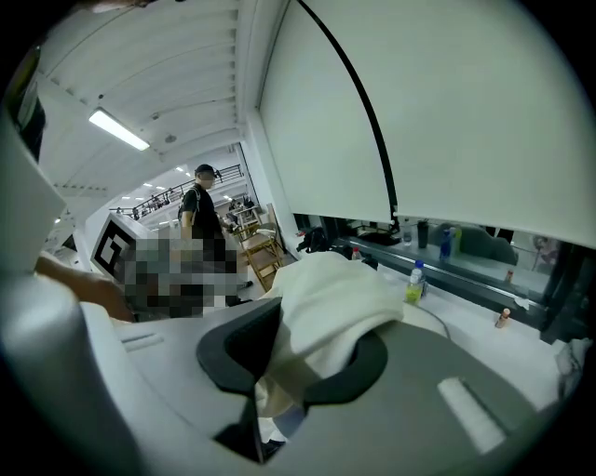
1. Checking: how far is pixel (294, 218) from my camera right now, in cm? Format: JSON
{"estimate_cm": 226.8}
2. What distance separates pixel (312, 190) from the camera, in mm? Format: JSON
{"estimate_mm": 1285}
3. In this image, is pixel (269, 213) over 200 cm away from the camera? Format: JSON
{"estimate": true}
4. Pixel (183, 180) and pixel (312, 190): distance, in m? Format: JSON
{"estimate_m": 7.492}
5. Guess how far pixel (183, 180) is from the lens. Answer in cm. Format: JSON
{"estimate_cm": 550.9}
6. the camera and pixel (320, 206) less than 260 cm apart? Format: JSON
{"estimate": true}
